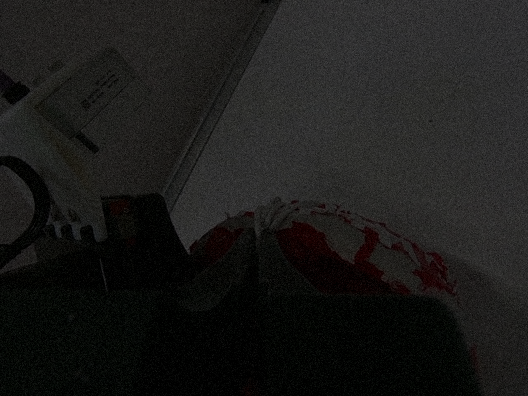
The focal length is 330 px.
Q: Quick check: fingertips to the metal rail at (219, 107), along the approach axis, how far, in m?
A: 0.273 m.
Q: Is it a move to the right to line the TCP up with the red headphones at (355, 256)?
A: Yes.
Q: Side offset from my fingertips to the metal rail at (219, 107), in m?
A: Left: 0.063 m.
